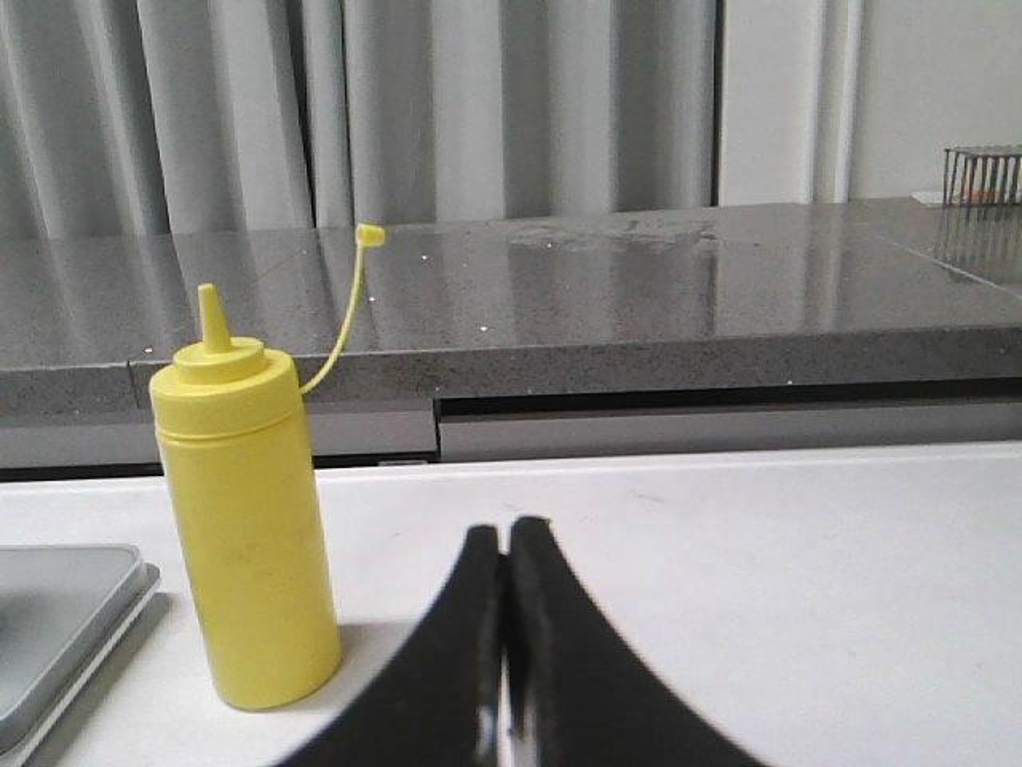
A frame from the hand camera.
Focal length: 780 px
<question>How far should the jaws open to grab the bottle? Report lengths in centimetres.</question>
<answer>6.0 centimetres</answer>
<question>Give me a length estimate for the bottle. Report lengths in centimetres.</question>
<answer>20.1 centimetres</answer>
